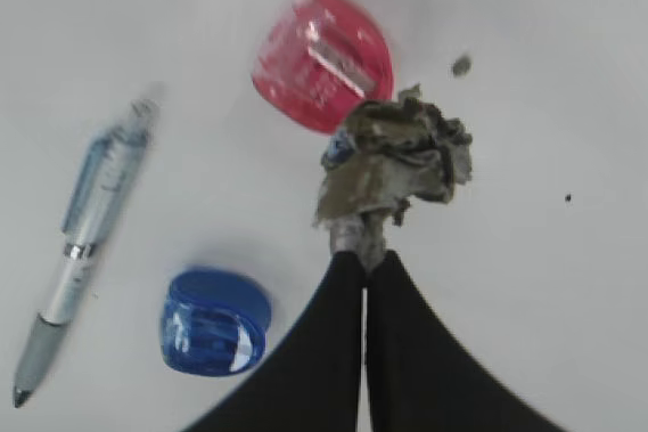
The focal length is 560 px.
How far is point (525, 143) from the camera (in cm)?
19.4
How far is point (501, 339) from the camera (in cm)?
23.1
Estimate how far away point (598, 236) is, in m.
0.211
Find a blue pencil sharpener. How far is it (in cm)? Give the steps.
Location: (216, 315)
Opposite edges: (205, 375), (225, 271)
Span in the image = √((225 - 205)² + (375 - 271)²) = 106 px
True span ≈ 4.0 cm
Depth = focal length · true span / span in the image = 560 · 4.0 / 106 = 21.1 cm
